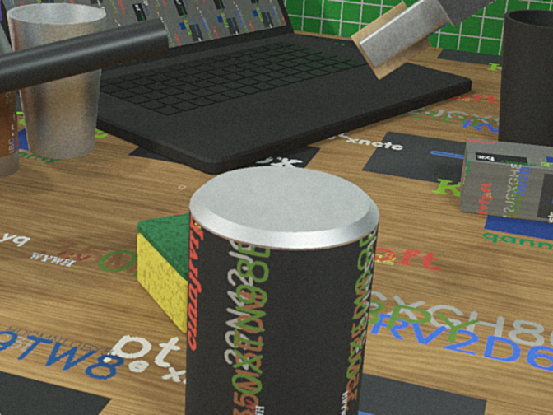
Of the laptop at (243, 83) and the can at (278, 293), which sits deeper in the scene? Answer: The laptop.
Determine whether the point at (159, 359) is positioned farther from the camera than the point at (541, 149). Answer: Nope.
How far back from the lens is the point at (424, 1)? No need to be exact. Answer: About 48 centimeters.
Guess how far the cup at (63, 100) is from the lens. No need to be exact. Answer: About 68 centimeters.
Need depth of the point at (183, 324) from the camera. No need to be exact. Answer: About 48 centimeters.
